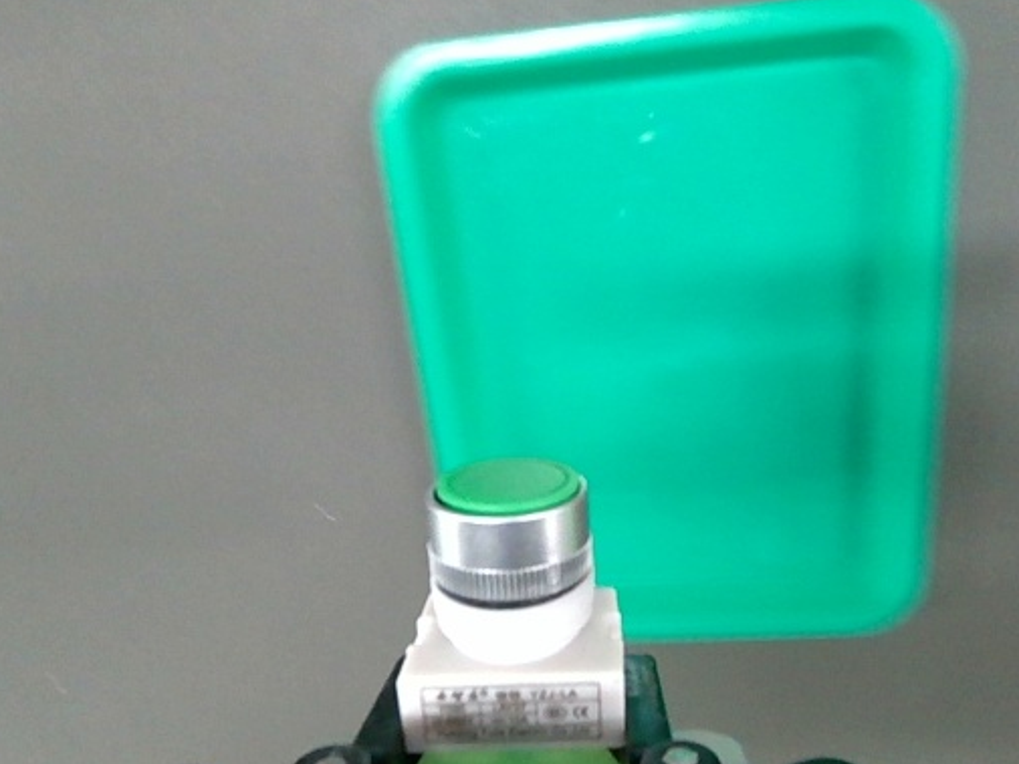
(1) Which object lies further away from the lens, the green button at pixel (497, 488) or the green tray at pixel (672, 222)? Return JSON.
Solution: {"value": "green tray"}
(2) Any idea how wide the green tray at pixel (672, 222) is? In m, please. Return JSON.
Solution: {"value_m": 0.267}
